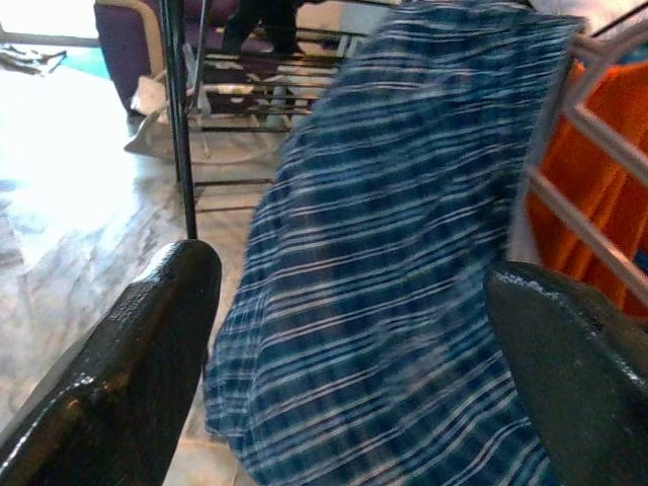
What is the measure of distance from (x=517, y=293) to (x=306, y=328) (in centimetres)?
11.7

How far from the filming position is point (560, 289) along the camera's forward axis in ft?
0.252

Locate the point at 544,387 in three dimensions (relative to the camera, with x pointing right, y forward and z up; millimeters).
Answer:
(41, 77, -27)

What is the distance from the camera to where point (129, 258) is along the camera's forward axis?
1.058 metres

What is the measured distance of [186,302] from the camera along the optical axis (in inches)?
3.03

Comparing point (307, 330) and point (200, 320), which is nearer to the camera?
point (200, 320)

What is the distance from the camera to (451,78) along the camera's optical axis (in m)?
0.212

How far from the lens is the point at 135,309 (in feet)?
0.222

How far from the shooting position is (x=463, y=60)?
0.212 meters

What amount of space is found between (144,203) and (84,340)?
1294 mm

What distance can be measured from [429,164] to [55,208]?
126.3 cm

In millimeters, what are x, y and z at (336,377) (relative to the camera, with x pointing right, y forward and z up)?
(4, 184, -60)

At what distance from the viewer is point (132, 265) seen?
1043mm

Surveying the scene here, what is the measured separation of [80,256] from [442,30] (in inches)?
42.73

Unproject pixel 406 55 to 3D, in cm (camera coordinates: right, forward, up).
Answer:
(4.1, 21.2, 9.7)

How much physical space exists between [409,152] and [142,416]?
179mm

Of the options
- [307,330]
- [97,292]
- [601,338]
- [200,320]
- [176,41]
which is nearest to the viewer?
[601,338]

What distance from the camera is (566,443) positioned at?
71 mm

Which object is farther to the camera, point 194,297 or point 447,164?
point 447,164

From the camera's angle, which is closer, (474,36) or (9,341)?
(474,36)

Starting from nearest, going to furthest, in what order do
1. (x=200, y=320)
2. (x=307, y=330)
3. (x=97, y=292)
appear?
(x=200, y=320)
(x=307, y=330)
(x=97, y=292)

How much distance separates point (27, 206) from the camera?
3.784ft

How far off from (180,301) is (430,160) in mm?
167
